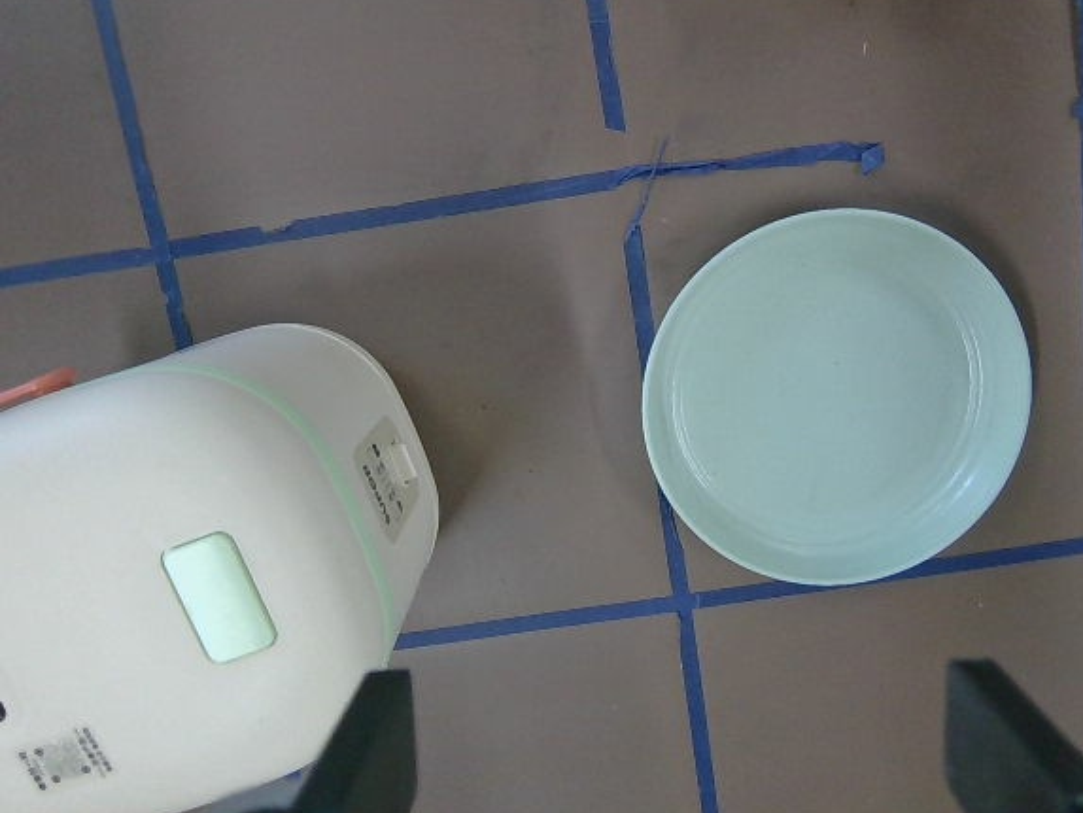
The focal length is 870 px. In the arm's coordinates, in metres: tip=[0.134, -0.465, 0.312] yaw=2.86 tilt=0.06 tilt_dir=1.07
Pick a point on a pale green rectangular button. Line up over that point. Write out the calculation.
Pale green rectangular button: at (212, 579)
Going straight down, the gripper lands at: (641, 394)
Error right in the picture: about -0.150 m
Error up in the picture: about -0.032 m
Picture right, in the arm's axes = (cos(yaw), sin(yaw)) = (cos(2.86), sin(2.86)) = (-0.961, 0.278)
Picture up, in the arm's axes = (-sin(yaw), cos(yaw)) = (-0.278, -0.961)
Move = error right * picture right + error up * picture up = -0.150 * (-0.961, 0.278) + (-0.032) * (-0.278, -0.961) = (0.153, -0.011) m
New position = tip + move = (0.134, -0.465) + (0.153, -0.011) = (0.287, -0.476) m
Distance to move = sqrt(0.153^2 + (-0.011)^2) = 0.153 m
Lined up before the move (within 0.02 m)? 0.153 >= 0.02, so no
